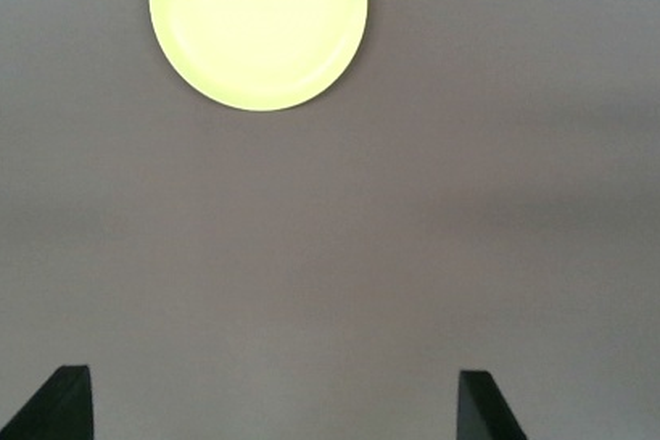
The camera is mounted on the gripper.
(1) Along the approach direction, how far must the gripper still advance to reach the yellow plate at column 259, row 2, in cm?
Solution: 39.8 centimetres
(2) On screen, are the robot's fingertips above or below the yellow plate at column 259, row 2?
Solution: below
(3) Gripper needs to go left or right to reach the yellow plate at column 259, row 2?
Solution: left
